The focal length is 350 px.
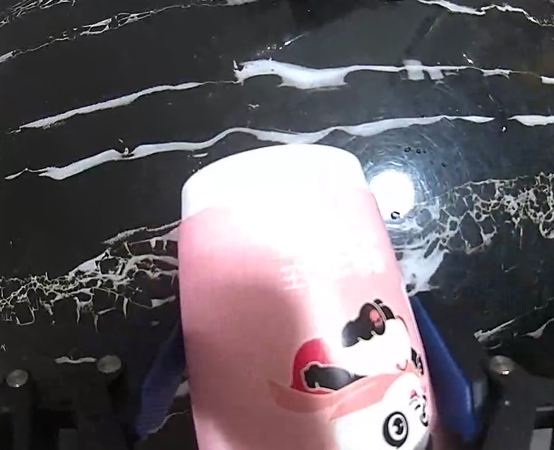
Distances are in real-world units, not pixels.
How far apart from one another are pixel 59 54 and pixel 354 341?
0.201 meters

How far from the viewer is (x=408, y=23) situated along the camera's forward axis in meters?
0.159

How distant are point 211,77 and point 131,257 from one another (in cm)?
8.9

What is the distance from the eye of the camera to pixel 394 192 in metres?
0.146

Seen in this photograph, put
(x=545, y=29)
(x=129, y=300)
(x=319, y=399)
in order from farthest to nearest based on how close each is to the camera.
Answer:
1. (x=545, y=29)
2. (x=129, y=300)
3. (x=319, y=399)

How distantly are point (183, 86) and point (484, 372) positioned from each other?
0.160 metres

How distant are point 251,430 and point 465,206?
0.134m

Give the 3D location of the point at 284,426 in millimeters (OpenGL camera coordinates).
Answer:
(1, -43, -65)

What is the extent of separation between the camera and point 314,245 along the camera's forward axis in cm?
7.6

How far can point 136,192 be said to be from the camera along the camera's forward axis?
0.142 m

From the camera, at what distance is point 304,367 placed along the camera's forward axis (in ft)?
0.222

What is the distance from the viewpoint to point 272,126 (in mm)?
148

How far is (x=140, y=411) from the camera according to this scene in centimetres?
6.8

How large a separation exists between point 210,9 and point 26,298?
0.571 ft

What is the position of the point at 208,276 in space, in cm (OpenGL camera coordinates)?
(-1.6, -1.2, -8.1)

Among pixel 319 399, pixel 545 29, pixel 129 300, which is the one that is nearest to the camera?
pixel 319 399

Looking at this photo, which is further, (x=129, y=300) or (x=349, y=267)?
(x=129, y=300)

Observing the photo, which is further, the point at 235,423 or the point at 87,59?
the point at 87,59

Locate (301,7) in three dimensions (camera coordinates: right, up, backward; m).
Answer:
(0.011, 0.115, -0.158)

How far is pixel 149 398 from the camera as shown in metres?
0.074

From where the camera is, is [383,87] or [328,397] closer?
[328,397]

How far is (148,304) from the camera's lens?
0.448 feet

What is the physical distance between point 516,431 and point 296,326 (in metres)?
0.053
